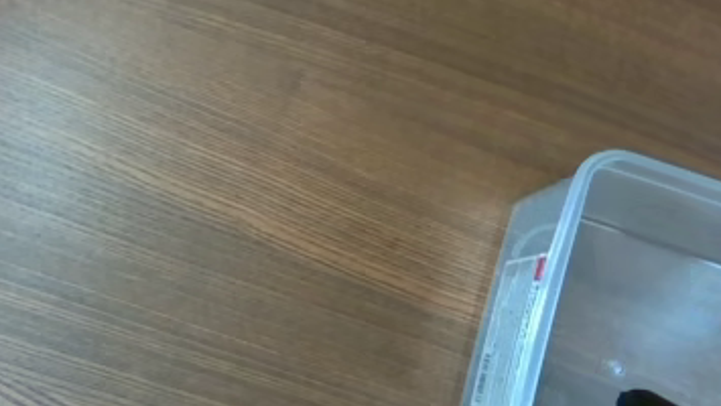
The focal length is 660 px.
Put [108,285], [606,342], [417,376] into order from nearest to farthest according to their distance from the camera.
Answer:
[108,285] → [417,376] → [606,342]

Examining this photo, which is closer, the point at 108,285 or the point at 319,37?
the point at 108,285

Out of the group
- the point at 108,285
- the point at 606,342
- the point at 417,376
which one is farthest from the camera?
the point at 606,342

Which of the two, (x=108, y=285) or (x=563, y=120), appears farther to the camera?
(x=563, y=120)

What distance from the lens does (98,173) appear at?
360mm

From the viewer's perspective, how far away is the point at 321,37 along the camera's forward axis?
0.40 m

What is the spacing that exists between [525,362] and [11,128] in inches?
11.62

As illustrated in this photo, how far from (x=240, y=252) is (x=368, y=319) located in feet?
0.27

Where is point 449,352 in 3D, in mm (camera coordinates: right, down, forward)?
(50, 85, 386)

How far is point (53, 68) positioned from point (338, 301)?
0.21 metres

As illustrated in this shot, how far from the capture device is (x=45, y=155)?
1.167 feet

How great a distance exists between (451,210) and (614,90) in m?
0.13

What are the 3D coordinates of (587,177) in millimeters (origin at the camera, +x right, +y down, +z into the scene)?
(103, -12, 310)

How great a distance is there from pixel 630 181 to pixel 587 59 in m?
0.13

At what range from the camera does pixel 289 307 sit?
14.61 inches

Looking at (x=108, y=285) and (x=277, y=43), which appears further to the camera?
(x=277, y=43)

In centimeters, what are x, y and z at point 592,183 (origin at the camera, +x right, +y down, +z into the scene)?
(11.5, -1.0, 34.0)

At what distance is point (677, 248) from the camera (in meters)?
0.42

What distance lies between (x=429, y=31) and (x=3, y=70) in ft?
0.83

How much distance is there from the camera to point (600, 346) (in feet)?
1.32

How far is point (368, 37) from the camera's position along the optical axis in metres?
0.40

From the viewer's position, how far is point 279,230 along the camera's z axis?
376 millimetres

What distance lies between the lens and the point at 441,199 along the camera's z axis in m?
0.40
